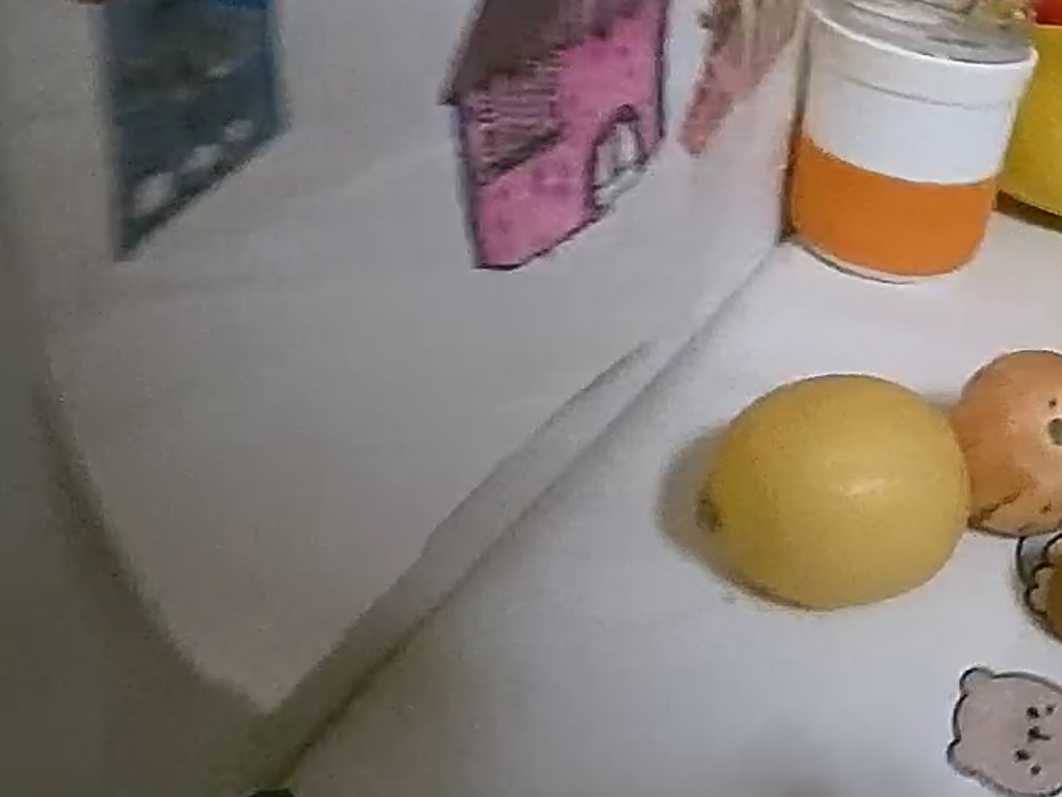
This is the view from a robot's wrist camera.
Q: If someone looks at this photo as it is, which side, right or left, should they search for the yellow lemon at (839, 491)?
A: right
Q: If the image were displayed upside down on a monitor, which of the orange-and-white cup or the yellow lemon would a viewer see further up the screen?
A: the yellow lemon
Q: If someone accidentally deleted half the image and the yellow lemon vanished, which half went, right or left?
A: right
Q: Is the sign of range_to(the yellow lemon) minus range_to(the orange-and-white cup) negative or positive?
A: negative
